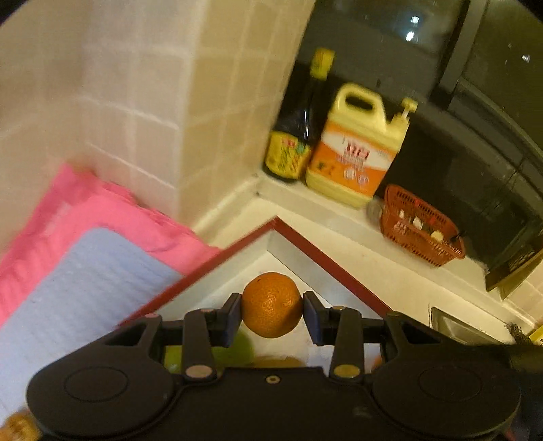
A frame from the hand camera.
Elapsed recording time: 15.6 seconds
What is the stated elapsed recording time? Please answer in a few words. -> 15.6 seconds
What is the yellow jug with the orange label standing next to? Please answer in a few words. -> A dark bottle
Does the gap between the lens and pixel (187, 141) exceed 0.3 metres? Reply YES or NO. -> NO.
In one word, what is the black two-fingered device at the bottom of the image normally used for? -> Gripping
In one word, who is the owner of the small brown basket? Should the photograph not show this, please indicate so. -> Unknown
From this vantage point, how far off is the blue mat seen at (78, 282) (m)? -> ~0.249 metres.
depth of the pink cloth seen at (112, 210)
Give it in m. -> ~0.282 metres.
